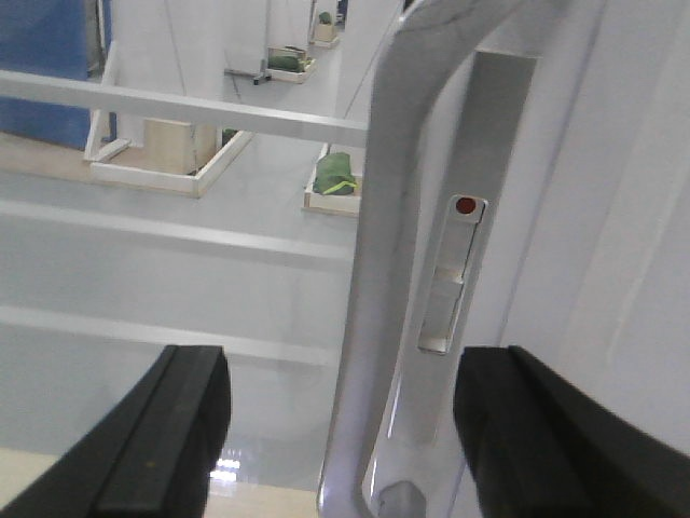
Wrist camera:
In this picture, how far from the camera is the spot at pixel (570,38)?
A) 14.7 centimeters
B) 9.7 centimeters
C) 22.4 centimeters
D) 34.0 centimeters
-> C
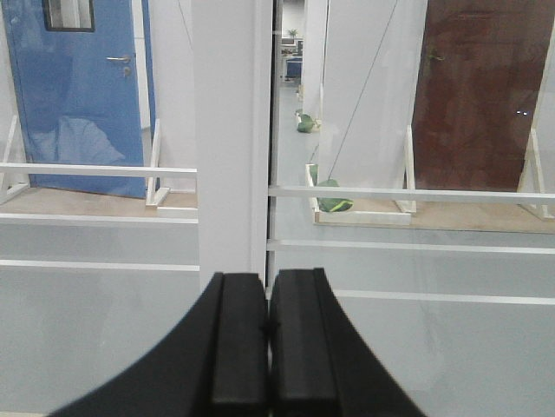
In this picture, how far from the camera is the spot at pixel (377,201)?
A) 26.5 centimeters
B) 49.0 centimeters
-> B
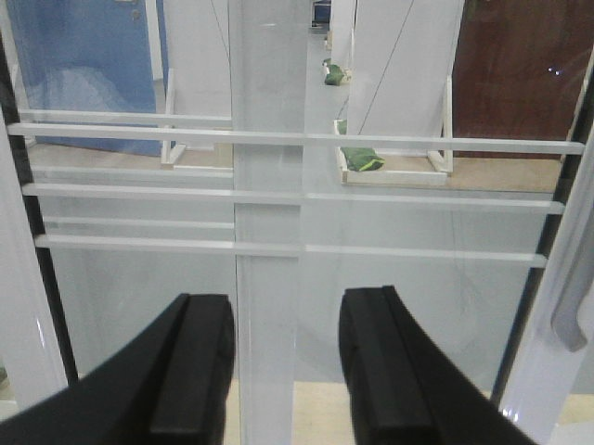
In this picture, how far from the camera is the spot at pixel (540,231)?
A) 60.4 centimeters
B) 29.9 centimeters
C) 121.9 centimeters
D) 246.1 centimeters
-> A
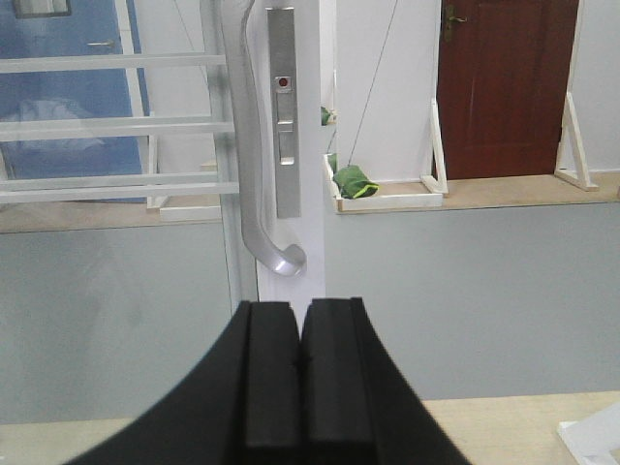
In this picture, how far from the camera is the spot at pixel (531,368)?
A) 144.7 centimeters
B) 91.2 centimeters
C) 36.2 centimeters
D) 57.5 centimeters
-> A
